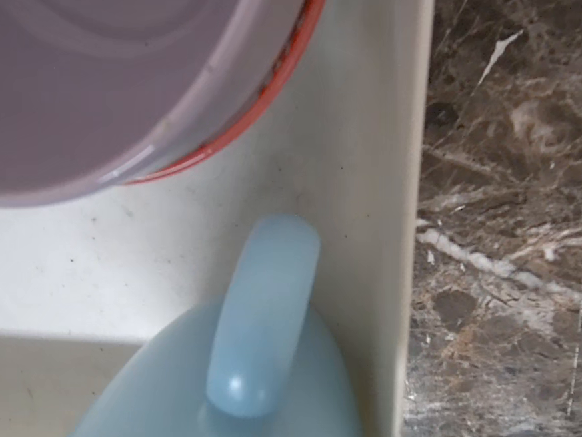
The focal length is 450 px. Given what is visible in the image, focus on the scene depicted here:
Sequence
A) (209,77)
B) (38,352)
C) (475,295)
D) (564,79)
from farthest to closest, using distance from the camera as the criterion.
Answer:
(38,352) > (475,295) > (564,79) > (209,77)

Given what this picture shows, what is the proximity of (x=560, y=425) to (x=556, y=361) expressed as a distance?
30mm

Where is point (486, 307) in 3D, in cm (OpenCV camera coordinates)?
(7.6, 3.3, 16.4)

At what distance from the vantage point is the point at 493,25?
0.143m

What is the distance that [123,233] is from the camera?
0.578 ft

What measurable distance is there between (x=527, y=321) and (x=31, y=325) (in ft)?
0.657

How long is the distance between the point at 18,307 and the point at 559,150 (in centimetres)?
21.4

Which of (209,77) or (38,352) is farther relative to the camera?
(38,352)

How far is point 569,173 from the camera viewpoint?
148 millimetres

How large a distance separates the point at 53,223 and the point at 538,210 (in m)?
0.179

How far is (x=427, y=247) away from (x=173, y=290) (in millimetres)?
99

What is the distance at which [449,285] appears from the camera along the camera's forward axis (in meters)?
0.164

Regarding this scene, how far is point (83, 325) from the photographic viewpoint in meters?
0.189

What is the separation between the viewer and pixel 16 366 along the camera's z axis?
0.199 m

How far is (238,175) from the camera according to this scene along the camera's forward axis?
164 mm

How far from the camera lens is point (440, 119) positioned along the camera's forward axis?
15.2 centimetres

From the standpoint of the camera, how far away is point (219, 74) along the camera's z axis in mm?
70

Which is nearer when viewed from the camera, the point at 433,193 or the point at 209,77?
the point at 209,77

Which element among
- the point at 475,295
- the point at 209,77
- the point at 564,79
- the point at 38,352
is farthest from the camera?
the point at 38,352

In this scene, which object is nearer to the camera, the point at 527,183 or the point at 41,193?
the point at 41,193

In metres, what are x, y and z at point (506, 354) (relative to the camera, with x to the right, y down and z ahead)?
(0.087, 0.051, 0.167)

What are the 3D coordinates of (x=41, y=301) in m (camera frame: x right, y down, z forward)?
(-0.099, 0.032, 0.189)
